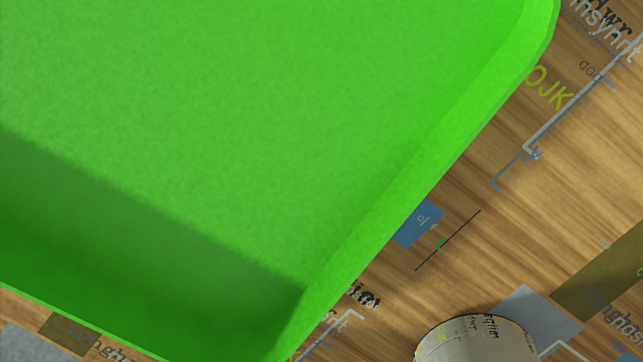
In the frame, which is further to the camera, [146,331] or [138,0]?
[146,331]

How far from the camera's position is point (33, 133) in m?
0.238

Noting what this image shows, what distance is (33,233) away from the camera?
25.8 cm

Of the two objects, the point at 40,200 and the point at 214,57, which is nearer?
the point at 214,57

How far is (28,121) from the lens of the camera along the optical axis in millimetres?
235

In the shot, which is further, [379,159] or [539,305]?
[539,305]

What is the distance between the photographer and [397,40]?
0.219 meters

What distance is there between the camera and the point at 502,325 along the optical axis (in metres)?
0.266

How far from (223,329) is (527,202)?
13.7 cm

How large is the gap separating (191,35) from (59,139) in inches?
2.56

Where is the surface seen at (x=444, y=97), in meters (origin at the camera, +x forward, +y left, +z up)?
(0.228, -0.043, 0.029)

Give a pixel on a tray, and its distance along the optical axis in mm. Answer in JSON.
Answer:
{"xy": [233, 153], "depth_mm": 240}

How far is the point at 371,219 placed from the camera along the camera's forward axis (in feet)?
0.798

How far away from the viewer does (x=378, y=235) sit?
22.9cm

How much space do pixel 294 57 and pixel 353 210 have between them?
0.210ft

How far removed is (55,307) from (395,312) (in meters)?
0.135

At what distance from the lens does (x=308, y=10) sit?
0.705 feet

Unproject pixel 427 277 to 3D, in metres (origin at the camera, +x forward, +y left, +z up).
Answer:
(0.268, -0.044, -0.040)
